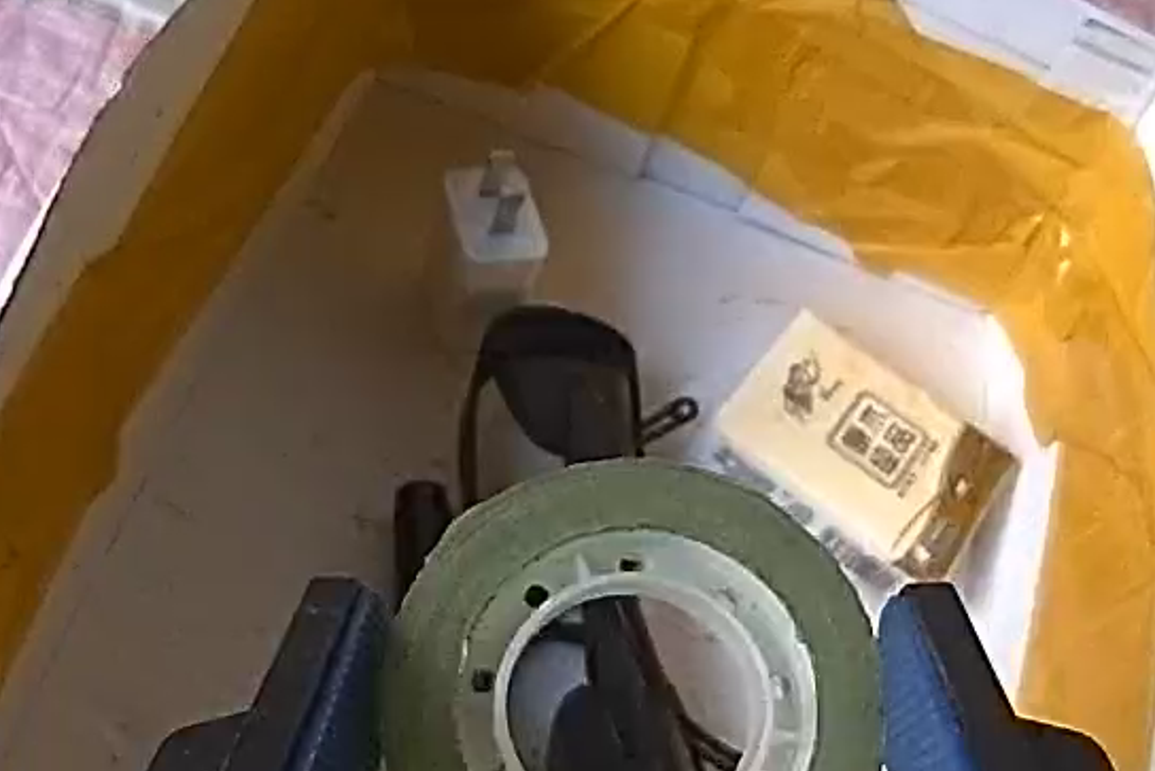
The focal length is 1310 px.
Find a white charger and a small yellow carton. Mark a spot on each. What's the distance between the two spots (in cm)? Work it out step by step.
White charger: pixel (489, 230), depth ≈ 31.4 cm
Small yellow carton: pixel (867, 453), depth ≈ 32.3 cm
Difference across the image ≈ 10.9 cm
Depth difference = 32.3 - 31.4 = 0.9 cm
Straight-line distance = √(difference across the image² + depth difference²) = √(10.9² + 0.9²) = 10.9 cm
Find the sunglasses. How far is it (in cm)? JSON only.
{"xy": [563, 389], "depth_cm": 30.7}
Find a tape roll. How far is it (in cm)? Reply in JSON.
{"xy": [638, 712], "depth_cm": 26.4}
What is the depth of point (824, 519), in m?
0.315
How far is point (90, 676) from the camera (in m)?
0.254
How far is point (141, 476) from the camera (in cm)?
28.7
